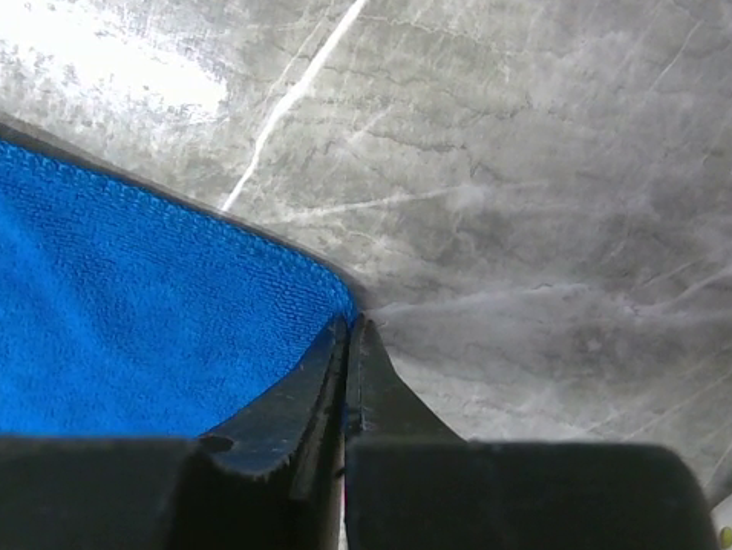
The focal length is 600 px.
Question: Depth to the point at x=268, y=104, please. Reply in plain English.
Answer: Looks like 0.121 m.

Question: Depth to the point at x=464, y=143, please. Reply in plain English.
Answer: Looks like 0.121 m.

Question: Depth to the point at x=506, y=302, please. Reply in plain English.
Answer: Looks like 0.142 m.

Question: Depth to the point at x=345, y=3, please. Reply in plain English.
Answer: Looks like 0.108 m.

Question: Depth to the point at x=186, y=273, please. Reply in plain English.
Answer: Looks like 0.145 m.

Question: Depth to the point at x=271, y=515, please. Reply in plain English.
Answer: Looks like 0.051 m.

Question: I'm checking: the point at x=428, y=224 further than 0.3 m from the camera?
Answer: No.

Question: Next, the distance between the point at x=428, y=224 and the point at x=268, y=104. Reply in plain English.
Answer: Looks like 0.042 m.

